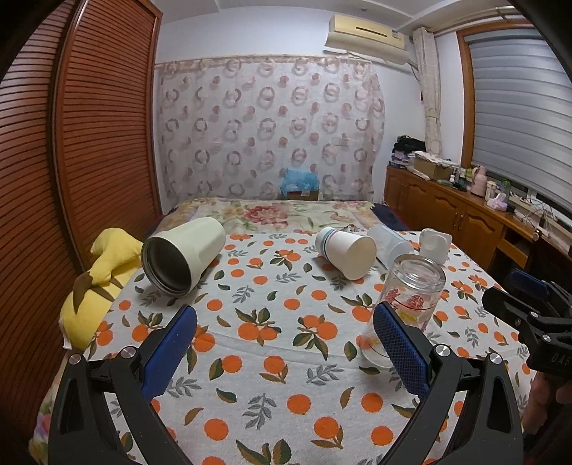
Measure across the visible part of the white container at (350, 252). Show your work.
True size ≈ 5.8 cm
Edges: (332, 264), (359, 235)
Apparent size = √((359 − 332)² + (264 − 235)²) = 40 px
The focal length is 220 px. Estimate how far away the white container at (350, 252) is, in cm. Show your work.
Depth = focal length × true size ÷ apparent size = 220 × 5.8 ÷ 40 = 31.9 cm
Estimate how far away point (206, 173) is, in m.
2.022
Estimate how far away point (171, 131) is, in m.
1.763
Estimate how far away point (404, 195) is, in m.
1.888
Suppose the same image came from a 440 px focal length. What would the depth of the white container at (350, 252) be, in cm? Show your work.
Depth = focal length × true size ÷ apparent size = 440 × 5.8 ÷ 40 = 63.8 cm
